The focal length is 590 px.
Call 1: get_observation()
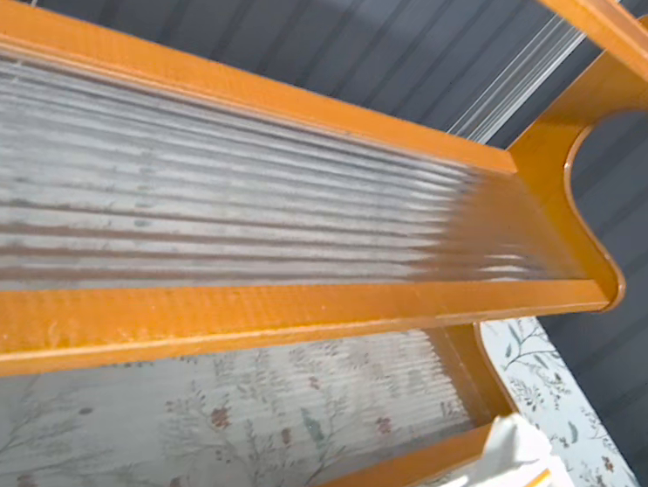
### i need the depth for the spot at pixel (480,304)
The distance between the lens and the spot at pixel (480,304) is 31.0 cm.

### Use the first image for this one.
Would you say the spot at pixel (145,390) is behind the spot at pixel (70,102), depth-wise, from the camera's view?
yes

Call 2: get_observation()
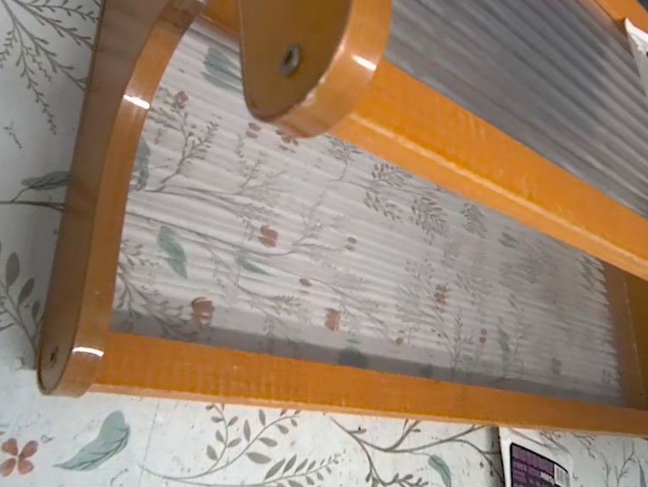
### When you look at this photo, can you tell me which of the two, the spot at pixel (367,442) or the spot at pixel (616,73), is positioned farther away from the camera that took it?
Given the spot at pixel (367,442) and the spot at pixel (616,73), the farther one from the lens is the spot at pixel (367,442).

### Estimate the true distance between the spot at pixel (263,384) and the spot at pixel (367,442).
The estimated distance from the spot at pixel (367,442) to the spot at pixel (263,384) is 9.0 cm.

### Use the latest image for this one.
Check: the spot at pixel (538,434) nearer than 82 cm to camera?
yes

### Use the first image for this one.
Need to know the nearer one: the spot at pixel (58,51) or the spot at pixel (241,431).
Between the spot at pixel (58,51) and the spot at pixel (241,431), the one that comes first in depth is the spot at pixel (58,51).

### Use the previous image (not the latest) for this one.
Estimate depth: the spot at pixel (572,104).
The distance between the lens and the spot at pixel (572,104) is 45.4 cm.

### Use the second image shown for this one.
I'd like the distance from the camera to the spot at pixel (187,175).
The spot at pixel (187,175) has a depth from the camera of 28.1 cm.

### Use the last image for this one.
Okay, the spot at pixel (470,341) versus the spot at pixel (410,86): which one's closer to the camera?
The nearer to the camera, of the spot at pixel (470,341) and the spot at pixel (410,86), is the spot at pixel (410,86).

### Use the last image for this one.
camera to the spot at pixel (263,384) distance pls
Looking through the camera, the spot at pixel (263,384) is about 25.5 cm away.

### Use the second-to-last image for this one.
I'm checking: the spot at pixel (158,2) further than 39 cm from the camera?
yes

